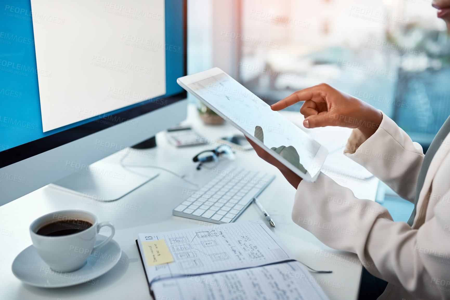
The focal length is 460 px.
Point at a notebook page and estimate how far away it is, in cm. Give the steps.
Pixel: (216, 249)
Opposite edges: (142, 256), (281, 244)
Size in pixels = √((281 − 142)² + (256 − 244)²) = 140 px
Physical size ≈ 18.7 cm
Depth = focal length × physical size ÷ size in pixels = 460 × 18.7 ÷ 140 = 61.4 cm
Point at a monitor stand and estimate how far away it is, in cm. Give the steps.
Pixel: (105, 178)
Opposite edges: (50, 185), (158, 173)
Size in pixels = √((158 − 50)² + (185 − 173)²) = 109 px
Physical size ≈ 20.3 cm
Depth = focal length × physical size ÷ size in pixels = 460 × 20.3 ÷ 109 = 85.7 cm
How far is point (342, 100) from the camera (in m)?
0.78
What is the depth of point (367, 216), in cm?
61.4
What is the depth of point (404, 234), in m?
0.59
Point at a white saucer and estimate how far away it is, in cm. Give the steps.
Pixel: (58, 279)
Opposite edges: (14, 274), (120, 258)
Size in pixels = √((120 − 14)² + (274 − 258)²) = 107 px
Physical size ≈ 13.5 cm
Depth = focal length × physical size ÷ size in pixels = 460 × 13.5 ÷ 107 = 58.0 cm
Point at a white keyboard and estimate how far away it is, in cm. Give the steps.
Pixel: (224, 196)
Opposite edges: (174, 215), (274, 175)
Size in pixels = √((274 − 174)² + (215 − 175)²) = 108 px
Physical size ≈ 18.2 cm
Depth = focal length × physical size ÷ size in pixels = 460 × 18.2 ÷ 108 = 77.5 cm
